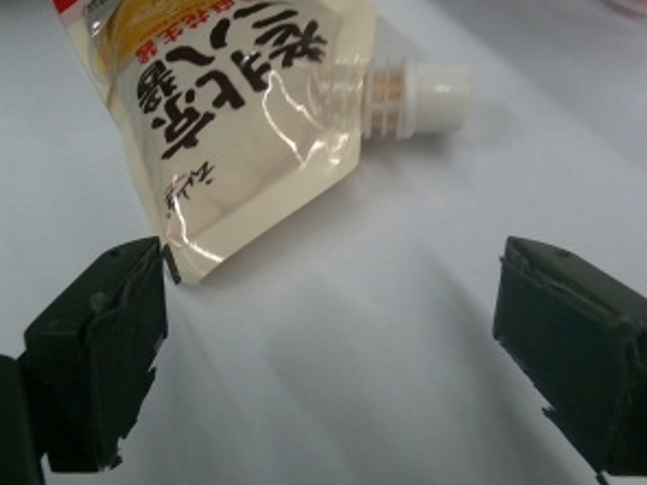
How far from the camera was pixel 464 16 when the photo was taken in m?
0.158

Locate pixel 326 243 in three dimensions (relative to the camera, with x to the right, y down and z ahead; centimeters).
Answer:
(0.1, 0.0, 13.5)

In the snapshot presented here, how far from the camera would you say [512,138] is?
139mm

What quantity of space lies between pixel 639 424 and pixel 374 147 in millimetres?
98

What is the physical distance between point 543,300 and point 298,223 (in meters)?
0.073

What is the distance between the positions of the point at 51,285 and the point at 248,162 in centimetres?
7.4

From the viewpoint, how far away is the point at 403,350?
12.2cm

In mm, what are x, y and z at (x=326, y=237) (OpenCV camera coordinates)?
(1, -2, 136)

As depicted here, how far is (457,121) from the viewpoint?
13.8 cm

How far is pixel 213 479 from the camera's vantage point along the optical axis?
117 mm

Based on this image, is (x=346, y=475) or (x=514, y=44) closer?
(x=346, y=475)

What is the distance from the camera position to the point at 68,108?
0.556 ft

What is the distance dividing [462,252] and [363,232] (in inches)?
1.05

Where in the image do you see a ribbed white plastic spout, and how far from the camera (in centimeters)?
(412, 86), 13.7 centimeters

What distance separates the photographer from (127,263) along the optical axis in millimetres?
82

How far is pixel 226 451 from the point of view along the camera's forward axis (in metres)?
0.119

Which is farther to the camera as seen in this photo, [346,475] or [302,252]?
[302,252]
